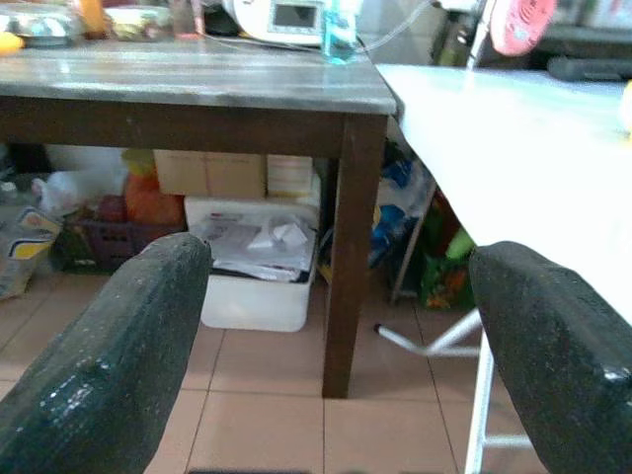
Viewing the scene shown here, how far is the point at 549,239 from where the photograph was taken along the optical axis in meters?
0.25

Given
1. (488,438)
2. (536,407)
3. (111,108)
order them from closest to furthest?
1. (536,407)
2. (111,108)
3. (488,438)

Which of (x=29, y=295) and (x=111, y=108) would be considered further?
(x=29, y=295)

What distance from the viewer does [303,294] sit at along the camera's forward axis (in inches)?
40.88

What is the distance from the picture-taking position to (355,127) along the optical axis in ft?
1.94

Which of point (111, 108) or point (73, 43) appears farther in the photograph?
point (73, 43)

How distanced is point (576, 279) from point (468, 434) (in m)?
0.98

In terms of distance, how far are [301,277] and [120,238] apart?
0.63 m

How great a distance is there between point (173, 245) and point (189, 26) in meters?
1.09

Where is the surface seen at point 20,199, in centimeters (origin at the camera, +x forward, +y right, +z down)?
(115.2, -85.1, -9.3)

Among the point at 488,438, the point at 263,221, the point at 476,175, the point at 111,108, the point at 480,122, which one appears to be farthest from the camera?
the point at 263,221

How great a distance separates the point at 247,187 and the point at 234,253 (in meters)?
0.24

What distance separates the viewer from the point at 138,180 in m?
1.20

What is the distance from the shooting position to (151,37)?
0.90 metres

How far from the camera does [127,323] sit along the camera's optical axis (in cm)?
6.3

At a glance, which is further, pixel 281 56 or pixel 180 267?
pixel 281 56

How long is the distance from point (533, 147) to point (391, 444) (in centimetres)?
72.0

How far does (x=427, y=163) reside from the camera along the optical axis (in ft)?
1.56

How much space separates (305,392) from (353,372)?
5.21 inches

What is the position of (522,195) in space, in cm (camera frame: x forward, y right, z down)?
(30.6, 15.8, -2.9)

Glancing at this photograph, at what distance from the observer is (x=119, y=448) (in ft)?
0.20

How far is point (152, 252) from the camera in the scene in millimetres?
84

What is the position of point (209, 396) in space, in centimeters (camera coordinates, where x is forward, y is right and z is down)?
(95.3, -25.3, 39.0)
